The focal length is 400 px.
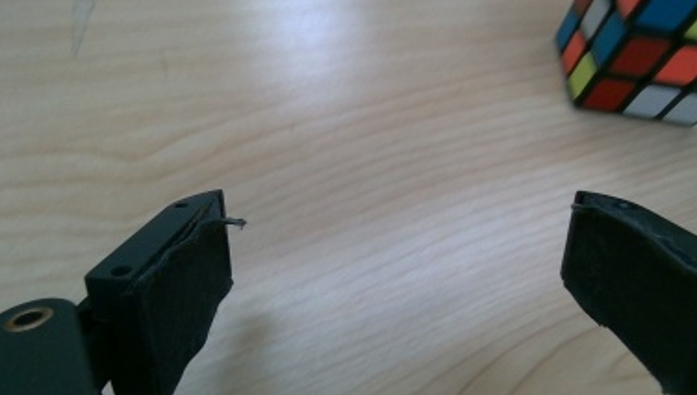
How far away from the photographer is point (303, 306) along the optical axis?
0.389 feet

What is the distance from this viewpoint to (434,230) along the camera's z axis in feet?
0.45

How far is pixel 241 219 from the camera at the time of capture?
0.431 ft

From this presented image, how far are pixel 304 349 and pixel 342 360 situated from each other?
11 millimetres

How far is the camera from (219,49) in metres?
0.18

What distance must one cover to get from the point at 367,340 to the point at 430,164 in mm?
71

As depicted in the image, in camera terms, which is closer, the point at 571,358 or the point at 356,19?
the point at 571,358

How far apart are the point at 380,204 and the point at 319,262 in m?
0.03

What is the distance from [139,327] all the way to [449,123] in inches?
5.41

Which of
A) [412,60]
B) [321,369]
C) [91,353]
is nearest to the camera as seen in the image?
[91,353]

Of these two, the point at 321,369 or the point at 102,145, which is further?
the point at 102,145

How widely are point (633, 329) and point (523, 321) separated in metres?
0.05

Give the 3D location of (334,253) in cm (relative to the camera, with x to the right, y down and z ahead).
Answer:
(-0.4, 1.8, 12.9)

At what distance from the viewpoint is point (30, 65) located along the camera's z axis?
0.17m

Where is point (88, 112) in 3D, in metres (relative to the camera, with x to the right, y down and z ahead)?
(-0.100, -0.033, 0.155)

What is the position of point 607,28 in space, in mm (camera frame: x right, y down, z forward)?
(104, -68, 160)

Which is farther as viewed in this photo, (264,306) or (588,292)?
(264,306)

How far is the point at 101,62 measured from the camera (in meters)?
0.17

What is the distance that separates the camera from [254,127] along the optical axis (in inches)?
6.19

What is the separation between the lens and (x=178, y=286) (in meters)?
0.07

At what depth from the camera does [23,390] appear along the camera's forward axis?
0.156 feet

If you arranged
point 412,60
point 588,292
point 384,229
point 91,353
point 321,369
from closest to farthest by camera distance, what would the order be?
point 91,353 → point 588,292 → point 321,369 → point 384,229 → point 412,60
